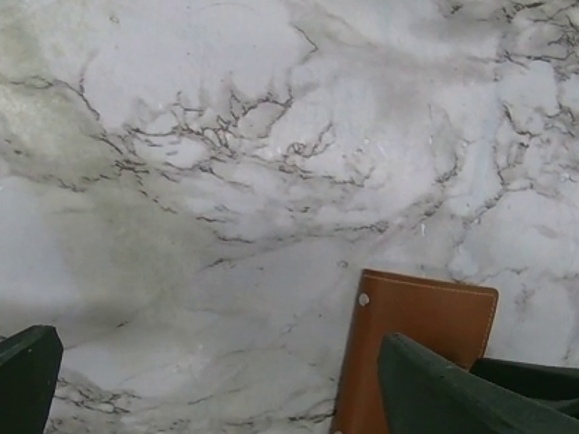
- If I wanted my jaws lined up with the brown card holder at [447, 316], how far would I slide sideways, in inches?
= 4.6 to the right
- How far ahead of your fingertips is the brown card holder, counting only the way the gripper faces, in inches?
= 3.4
